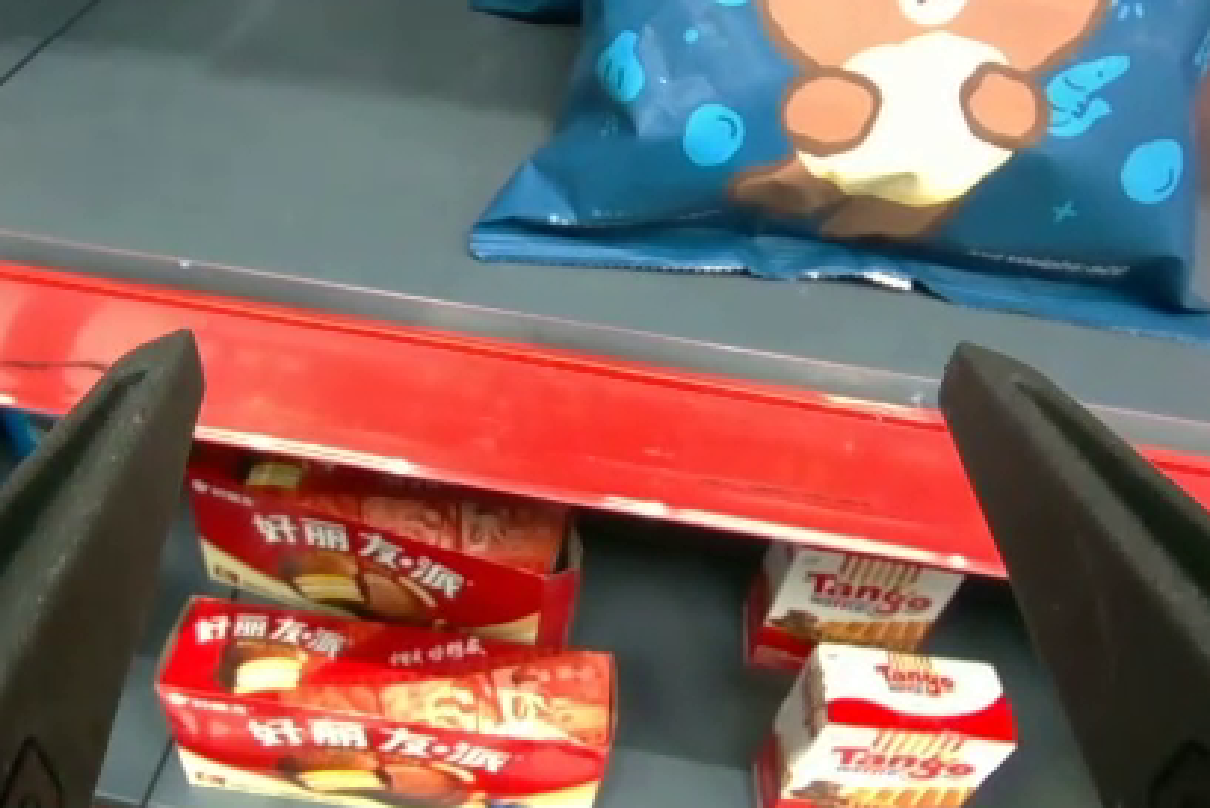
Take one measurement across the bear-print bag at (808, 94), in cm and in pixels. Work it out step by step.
Physical size ≈ 16.6 cm
Edges: (573, 89), (1194, 103)
Size in the image = √((1194 − 573)² + (103 − 89)²) = 621 px
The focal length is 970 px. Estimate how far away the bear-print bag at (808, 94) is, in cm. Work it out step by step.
Distance from the camera = focal length × physical size / size in the image = 970 × 16.6 / 621 = 25.9 cm
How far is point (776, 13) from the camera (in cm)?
24.2
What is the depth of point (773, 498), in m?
0.268
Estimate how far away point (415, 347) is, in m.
0.260
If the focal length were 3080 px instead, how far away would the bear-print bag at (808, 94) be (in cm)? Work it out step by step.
Distance from the camera = focal length × physical size / size in the image = 3080 × 16.6 / 621 = 82.3 cm
